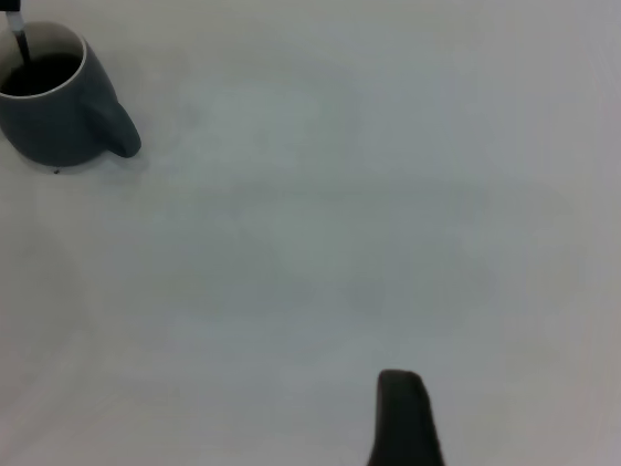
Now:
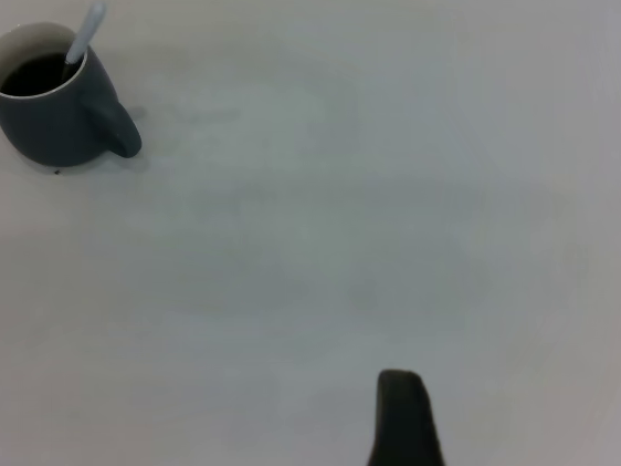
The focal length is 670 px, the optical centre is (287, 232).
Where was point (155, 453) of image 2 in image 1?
[154, 452]
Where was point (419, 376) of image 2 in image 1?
[419, 377]
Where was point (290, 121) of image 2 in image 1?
[289, 121]
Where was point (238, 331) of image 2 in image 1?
[237, 331]
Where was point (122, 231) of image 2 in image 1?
[121, 231]
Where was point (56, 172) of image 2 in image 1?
[56, 171]
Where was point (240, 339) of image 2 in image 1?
[239, 338]
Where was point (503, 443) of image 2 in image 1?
[502, 442]
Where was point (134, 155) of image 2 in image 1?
[133, 155]
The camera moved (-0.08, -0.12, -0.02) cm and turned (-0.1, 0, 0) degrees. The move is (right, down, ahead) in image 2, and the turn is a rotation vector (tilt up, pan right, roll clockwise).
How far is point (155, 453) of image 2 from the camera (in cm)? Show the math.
In image 1: (154, 452)
Lens distortion: small
With the camera's turn undone = (154, 452) rotated by (0.1, 0, 0) degrees = (154, 451)
Shift in y = 451 - 453 = -2 px, too small to triangulate
Estimated depth: about 45.5 cm
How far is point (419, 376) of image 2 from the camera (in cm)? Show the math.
In image 1: (419, 377)
Lens distortion: small
With the camera's turn undone = (419, 377) rotated by (0.1, 0, 0) degrees = (419, 376)
Shift in x = 419 - 419 = 0 px, too small to triangulate
Estimated depth: about 48.1 cm
